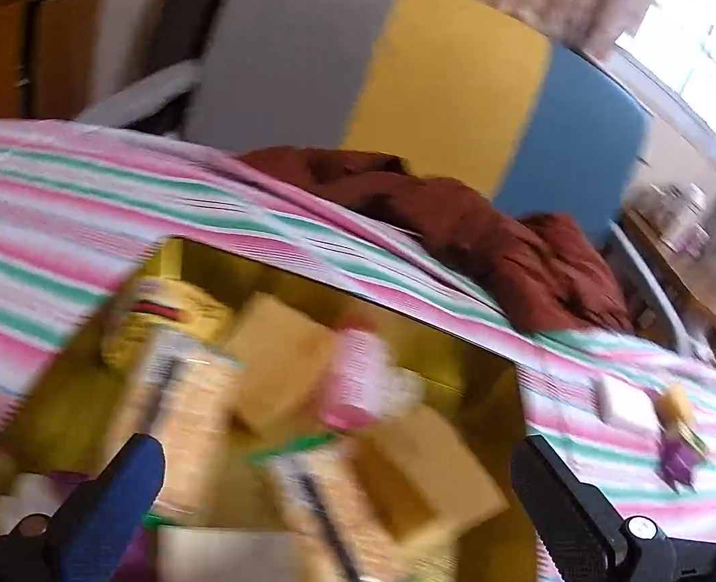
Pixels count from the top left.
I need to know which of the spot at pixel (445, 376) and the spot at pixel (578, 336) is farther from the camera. the spot at pixel (578, 336)
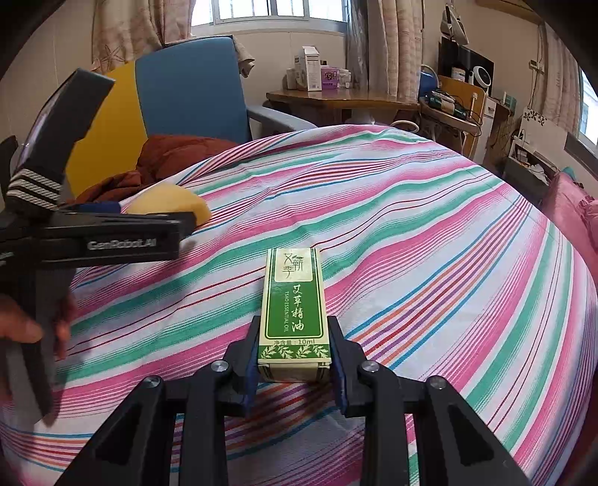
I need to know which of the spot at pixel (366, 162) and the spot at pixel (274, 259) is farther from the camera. the spot at pixel (366, 162)
